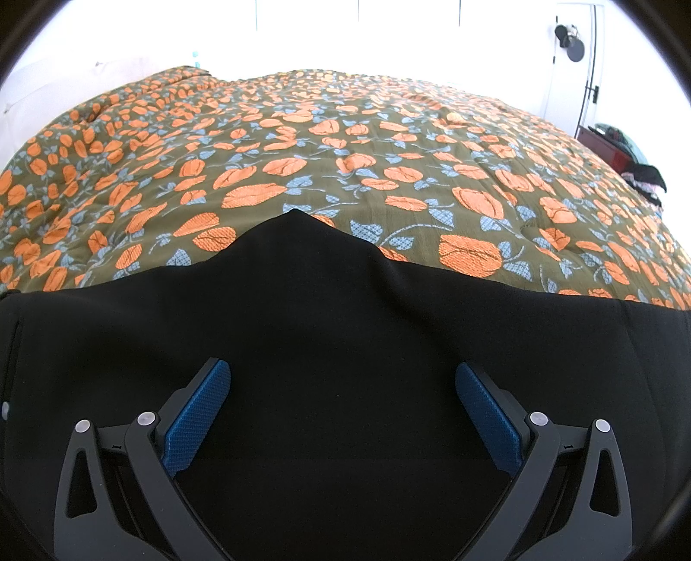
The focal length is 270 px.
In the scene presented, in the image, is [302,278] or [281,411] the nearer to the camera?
[281,411]

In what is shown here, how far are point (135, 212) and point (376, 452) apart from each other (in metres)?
0.273

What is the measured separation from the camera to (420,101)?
507 mm

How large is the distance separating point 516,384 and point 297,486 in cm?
9.4

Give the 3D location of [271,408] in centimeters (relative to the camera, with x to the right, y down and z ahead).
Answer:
(-2.5, 4.5, 8.7)

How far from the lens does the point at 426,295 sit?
11.0 centimetres

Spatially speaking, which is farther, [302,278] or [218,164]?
[218,164]

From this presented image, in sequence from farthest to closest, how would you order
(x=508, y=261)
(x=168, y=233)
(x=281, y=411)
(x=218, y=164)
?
(x=218, y=164) → (x=168, y=233) → (x=508, y=261) → (x=281, y=411)

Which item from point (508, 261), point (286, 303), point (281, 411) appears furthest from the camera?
point (508, 261)

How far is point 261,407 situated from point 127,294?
9.2cm

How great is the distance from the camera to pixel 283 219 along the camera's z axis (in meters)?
0.136

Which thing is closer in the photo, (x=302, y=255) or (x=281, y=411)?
(x=281, y=411)

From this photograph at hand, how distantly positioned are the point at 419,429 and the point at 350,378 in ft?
0.106

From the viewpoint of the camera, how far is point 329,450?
7.7cm

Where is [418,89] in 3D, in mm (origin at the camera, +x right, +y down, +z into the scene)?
(279, -703, 724)

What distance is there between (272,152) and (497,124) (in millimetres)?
498

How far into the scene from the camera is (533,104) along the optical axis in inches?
58.33

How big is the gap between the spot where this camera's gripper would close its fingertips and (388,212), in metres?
0.094

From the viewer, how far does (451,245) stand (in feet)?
0.467

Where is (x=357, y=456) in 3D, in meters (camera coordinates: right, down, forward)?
(0.006, 0.057, 0.075)

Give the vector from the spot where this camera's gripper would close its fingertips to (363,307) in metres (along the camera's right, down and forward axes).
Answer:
(0.010, -0.026, -0.020)

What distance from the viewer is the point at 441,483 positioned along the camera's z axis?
6.6 centimetres

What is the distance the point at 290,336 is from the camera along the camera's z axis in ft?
0.332

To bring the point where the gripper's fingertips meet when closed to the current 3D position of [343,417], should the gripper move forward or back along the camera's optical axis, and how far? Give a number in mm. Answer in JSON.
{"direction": "back", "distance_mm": 45}

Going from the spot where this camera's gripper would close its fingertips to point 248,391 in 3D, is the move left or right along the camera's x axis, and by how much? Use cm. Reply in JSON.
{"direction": "left", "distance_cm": 3.4}

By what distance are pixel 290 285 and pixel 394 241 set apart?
67 mm

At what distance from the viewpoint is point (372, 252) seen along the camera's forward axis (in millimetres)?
123
